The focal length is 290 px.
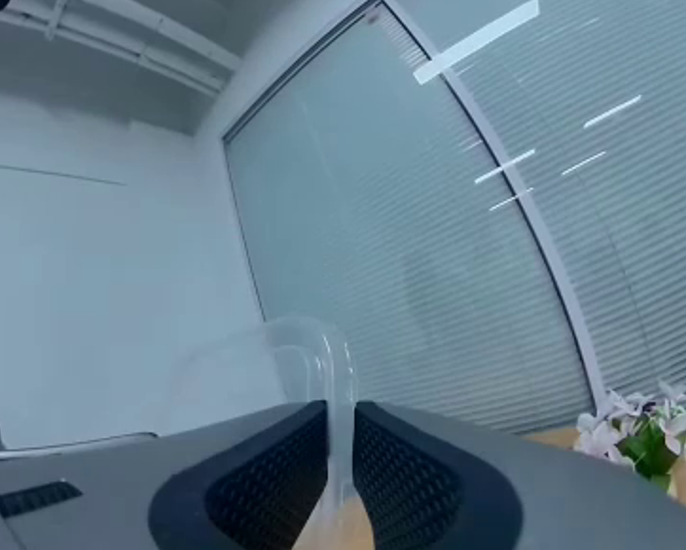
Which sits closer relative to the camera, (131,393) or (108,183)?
(131,393)

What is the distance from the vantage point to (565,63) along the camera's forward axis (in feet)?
1.823

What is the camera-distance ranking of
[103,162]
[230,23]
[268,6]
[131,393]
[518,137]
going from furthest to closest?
1. [230,23]
2. [268,6]
3. [103,162]
4. [131,393]
5. [518,137]

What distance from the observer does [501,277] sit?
2.312 feet

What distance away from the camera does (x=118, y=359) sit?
0.826 meters

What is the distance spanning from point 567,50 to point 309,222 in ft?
3.318

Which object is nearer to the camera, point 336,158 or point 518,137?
point 518,137

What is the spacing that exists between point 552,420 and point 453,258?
1.702 feet

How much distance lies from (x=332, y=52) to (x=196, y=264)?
43.37 inches

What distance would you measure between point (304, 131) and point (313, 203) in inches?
12.31

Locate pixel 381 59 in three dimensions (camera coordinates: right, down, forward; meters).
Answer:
(0.138, -0.771, 0.868)

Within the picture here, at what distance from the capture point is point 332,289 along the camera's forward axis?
3.275ft

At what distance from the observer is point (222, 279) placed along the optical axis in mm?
1313

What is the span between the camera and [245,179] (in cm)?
125.4

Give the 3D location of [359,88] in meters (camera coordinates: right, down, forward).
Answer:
(0.057, -0.680, 0.923)

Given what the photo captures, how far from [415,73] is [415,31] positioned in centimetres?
18.4

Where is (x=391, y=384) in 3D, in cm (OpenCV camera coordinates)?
(15.2, 34.8, 87.9)

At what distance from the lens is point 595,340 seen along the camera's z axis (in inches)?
22.42

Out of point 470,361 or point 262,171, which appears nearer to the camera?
point 470,361

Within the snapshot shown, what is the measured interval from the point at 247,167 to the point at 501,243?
1.109 metres

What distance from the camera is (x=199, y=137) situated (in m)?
1.466

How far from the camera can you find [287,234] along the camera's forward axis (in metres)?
1.113

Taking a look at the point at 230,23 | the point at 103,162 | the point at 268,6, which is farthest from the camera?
the point at 230,23
